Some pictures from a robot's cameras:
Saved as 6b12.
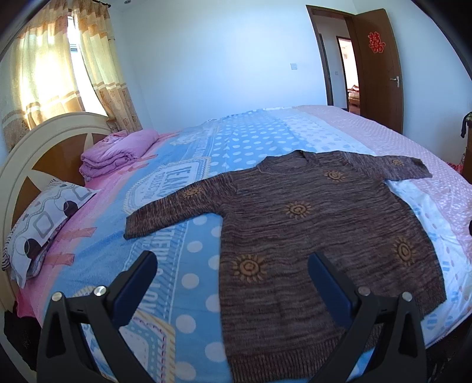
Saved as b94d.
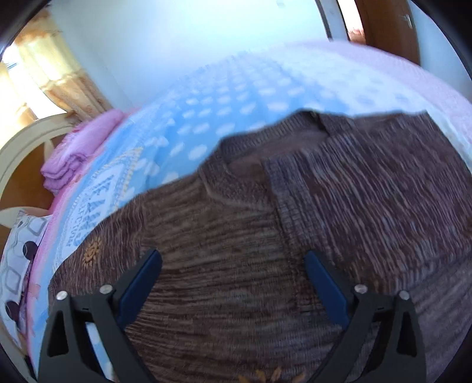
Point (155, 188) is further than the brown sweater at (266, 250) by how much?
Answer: 4 inches.
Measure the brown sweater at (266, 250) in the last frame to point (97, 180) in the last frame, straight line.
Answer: 18 inches.
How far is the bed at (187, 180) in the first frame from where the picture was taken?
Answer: 22 inches.
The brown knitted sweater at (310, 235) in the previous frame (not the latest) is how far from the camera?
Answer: 11 inches.
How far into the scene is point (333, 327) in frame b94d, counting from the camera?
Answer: 3 inches.
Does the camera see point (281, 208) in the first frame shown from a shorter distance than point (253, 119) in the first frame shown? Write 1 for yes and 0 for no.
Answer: 1
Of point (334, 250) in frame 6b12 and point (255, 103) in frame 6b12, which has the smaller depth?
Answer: Point (334, 250) in frame 6b12.
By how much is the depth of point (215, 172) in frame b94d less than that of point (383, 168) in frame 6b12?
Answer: 7 inches.
